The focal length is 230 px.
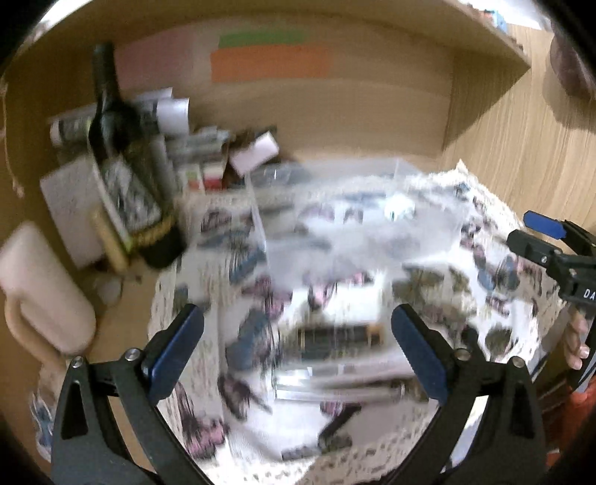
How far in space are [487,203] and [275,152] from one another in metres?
0.44

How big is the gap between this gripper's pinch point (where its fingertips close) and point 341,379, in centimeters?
7.9

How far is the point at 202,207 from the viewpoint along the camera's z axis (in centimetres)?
30.7

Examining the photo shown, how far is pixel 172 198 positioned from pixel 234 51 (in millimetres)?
256

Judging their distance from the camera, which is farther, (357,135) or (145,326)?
(357,135)

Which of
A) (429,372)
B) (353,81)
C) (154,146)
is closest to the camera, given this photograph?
(429,372)

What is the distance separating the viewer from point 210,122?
13.11 inches

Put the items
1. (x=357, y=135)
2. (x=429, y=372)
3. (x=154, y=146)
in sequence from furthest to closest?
(x=357, y=135), (x=154, y=146), (x=429, y=372)

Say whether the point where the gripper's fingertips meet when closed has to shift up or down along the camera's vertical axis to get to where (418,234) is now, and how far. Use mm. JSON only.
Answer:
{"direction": "up", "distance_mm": 42}

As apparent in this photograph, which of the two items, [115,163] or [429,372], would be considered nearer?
[429,372]

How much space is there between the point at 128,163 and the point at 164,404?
22.8 cm

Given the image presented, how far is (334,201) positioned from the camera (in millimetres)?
369

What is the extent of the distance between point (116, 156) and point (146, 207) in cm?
6.9

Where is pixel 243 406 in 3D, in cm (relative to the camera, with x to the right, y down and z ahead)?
(-4.3, 13.0, 14.2)

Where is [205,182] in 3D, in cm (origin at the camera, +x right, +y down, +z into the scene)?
(-12.8, -8.2, 29.3)

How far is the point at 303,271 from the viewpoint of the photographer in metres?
0.21

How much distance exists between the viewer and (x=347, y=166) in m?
0.33

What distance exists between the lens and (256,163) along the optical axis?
0.33 metres

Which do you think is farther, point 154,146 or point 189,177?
point 189,177

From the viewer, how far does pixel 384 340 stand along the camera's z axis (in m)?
0.19

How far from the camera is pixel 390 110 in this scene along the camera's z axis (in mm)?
391

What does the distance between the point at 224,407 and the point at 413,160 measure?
579 millimetres

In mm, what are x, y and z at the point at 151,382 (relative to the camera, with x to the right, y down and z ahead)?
(-50, 47, 54)

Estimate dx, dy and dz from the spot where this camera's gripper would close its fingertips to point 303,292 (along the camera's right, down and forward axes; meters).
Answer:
(0.006, 0.018, 0.103)

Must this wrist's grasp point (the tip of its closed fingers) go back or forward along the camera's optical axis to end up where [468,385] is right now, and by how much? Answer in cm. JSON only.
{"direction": "back", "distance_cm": 8.6}

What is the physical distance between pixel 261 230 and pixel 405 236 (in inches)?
5.87

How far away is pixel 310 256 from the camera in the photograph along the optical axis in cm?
20.4
